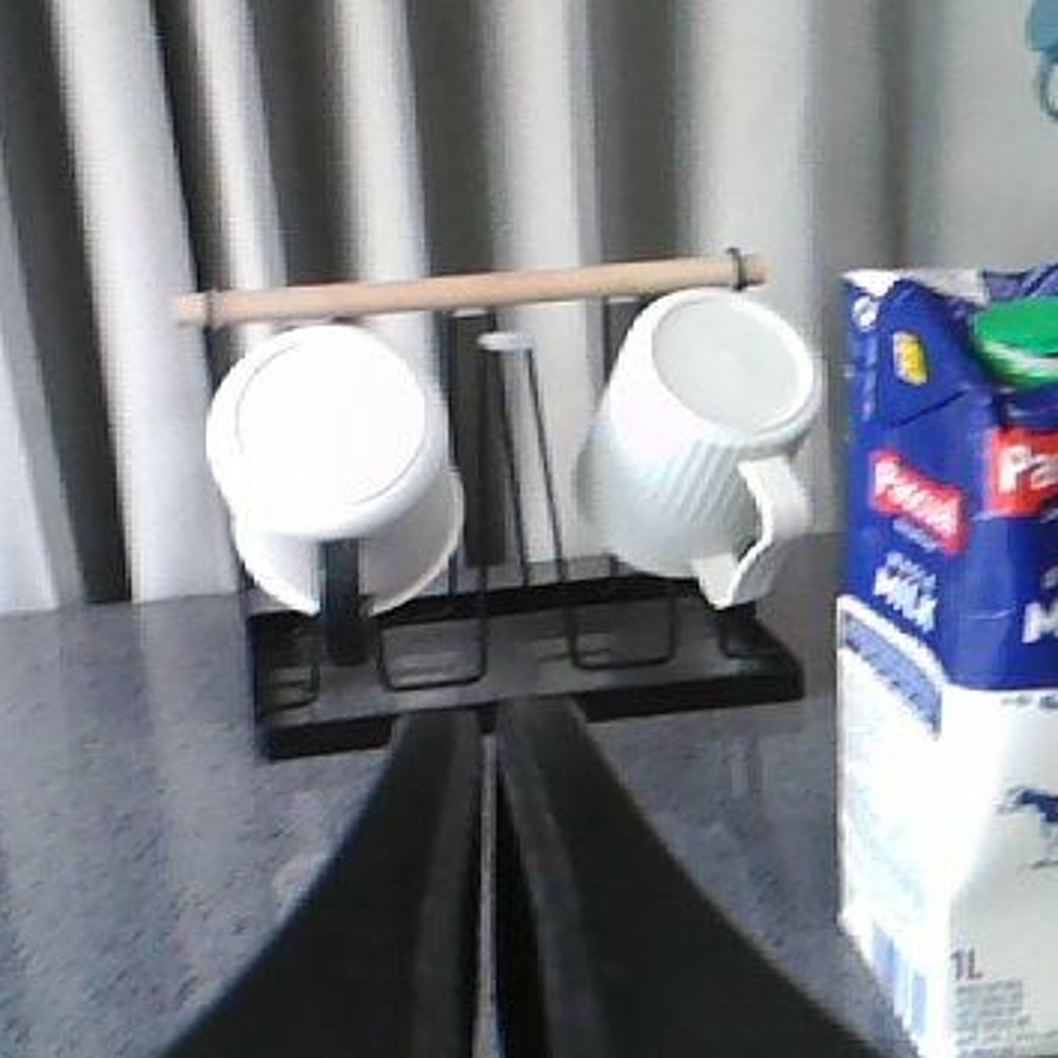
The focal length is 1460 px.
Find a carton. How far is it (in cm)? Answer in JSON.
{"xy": [1023, 593], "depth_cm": 33.4}
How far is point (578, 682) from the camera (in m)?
0.609
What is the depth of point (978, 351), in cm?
34.9
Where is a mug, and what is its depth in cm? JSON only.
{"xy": [688, 488], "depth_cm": 54.3}
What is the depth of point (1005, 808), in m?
0.352
